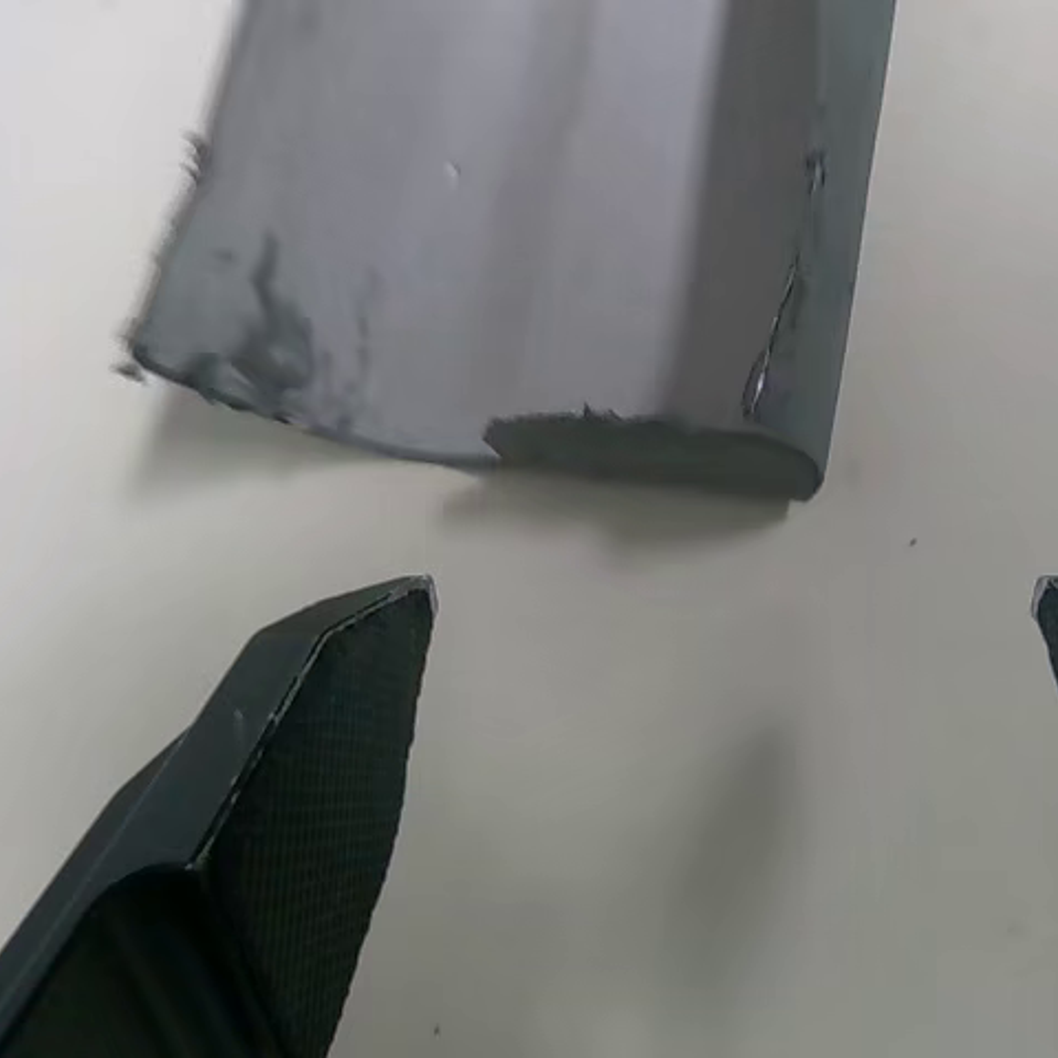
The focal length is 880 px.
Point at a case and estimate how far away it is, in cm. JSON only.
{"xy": [545, 219], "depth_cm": 17.7}
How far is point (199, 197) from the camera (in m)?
0.145
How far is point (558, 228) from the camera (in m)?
0.176
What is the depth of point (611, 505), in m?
0.158
